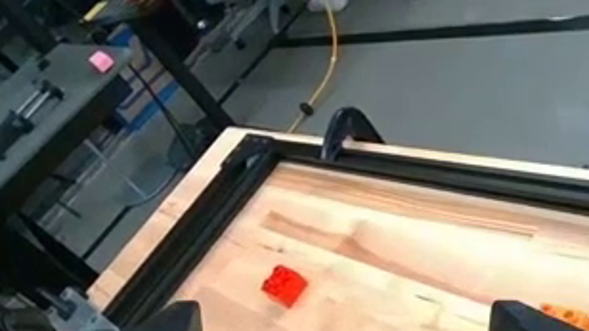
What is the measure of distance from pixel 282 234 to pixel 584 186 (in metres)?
0.316

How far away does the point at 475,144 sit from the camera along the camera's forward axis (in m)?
1.939

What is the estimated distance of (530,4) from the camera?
7.607 feet

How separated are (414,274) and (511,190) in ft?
0.351

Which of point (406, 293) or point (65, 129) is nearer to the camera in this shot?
point (406, 293)

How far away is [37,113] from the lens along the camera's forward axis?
1.035 metres

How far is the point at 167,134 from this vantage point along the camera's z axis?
3.368 meters

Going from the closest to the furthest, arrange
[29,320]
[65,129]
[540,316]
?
[540,316]
[29,320]
[65,129]

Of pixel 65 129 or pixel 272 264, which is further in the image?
pixel 65 129

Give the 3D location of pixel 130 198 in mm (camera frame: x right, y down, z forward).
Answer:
(-819, 168, 3107)

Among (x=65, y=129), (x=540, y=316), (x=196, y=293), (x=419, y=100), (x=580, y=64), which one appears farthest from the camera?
(x=419, y=100)

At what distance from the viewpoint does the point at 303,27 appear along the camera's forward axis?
3.396 m

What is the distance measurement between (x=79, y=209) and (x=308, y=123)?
150.8 centimetres

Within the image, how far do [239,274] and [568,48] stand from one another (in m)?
1.717

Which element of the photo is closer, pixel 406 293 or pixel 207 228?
pixel 406 293

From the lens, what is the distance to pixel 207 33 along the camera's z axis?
138.19 inches

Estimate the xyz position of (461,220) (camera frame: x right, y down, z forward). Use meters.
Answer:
(0.145, 0.049, 0.536)

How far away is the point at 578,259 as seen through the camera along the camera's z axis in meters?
0.444

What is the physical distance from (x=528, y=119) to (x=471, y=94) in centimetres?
28.9

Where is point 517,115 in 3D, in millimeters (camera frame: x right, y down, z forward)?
(686, -149, 1926)

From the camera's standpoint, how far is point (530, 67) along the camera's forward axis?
6.741 feet

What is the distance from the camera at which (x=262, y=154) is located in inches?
31.21

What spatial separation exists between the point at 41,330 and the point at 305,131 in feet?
6.583
